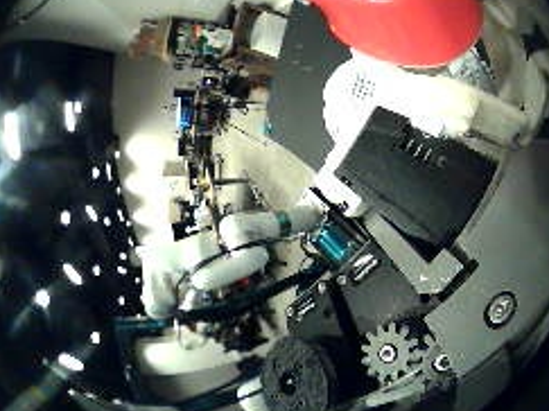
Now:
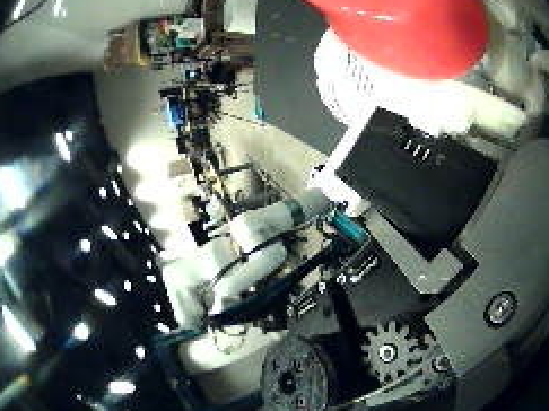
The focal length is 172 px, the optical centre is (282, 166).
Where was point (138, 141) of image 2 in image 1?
[142, 132]
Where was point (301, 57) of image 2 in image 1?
[314, 88]
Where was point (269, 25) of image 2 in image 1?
[292, 54]
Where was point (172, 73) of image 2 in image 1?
[191, 76]
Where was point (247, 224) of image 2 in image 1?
[235, 224]
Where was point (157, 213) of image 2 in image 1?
[142, 207]
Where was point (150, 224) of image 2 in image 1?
[132, 217]
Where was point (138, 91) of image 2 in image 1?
[154, 85]
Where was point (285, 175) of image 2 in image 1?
[278, 195]
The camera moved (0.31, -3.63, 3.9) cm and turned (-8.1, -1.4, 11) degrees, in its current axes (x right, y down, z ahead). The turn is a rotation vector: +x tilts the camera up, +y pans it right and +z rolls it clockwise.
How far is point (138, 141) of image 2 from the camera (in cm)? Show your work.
In image 1: (142, 132)
Lens distortion: too large to triangulate
Estimated depth ≈ 433.9 cm
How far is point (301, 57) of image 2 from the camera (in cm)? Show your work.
In image 1: (314, 88)
Lens distortion: too large to triangulate
Estimated depth ≈ 41.1 cm
